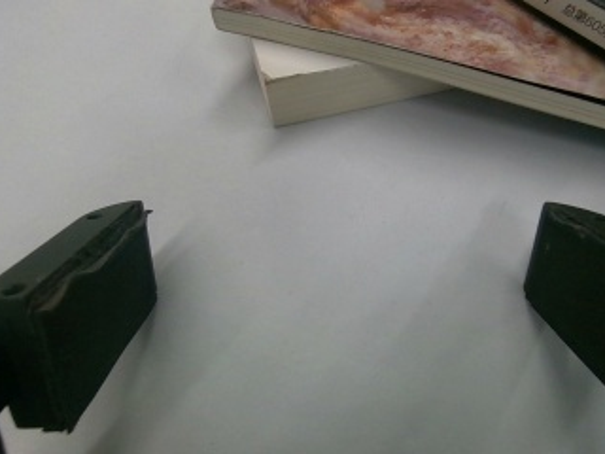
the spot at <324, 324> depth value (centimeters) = 9.4
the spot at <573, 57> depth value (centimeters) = 9.5
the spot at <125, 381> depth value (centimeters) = 9.1
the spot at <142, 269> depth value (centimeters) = 8.3
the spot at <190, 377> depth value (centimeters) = 9.0
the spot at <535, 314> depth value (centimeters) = 9.4
